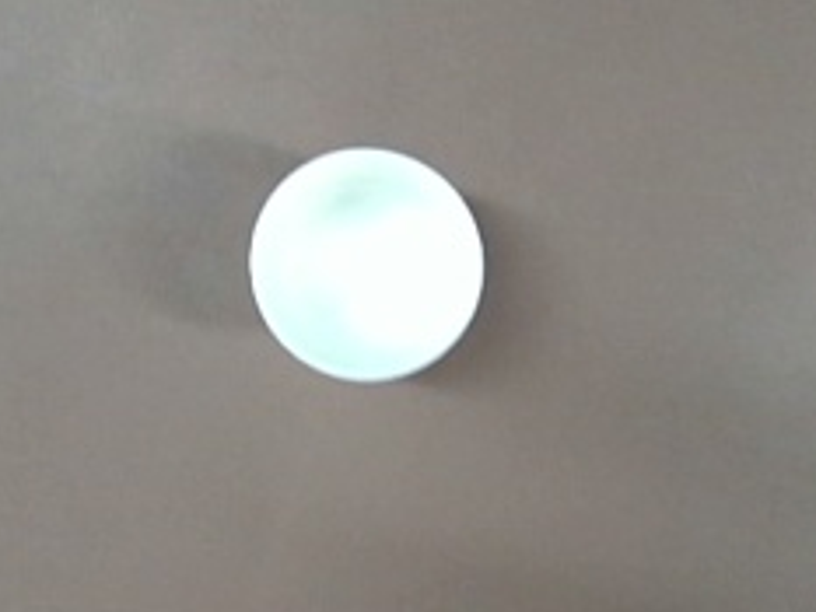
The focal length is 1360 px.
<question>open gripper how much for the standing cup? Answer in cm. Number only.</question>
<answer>8.0</answer>
